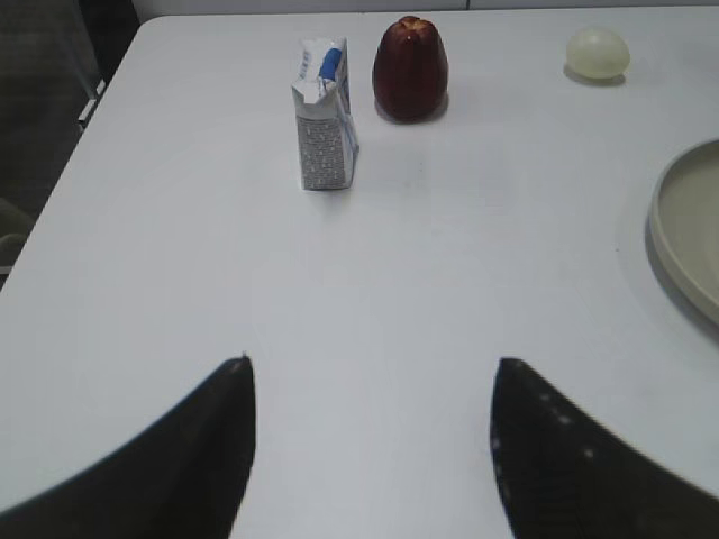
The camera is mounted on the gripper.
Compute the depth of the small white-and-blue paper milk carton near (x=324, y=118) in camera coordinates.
Somewhere near 396mm.
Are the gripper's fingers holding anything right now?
No, there is nothing between the fingers.
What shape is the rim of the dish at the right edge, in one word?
Round
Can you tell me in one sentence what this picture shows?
A white table holds a small carton, a dark red fruit, a pale rounded object and part of a beige dish, with two dark gripper fingers reaching in from the bottom.
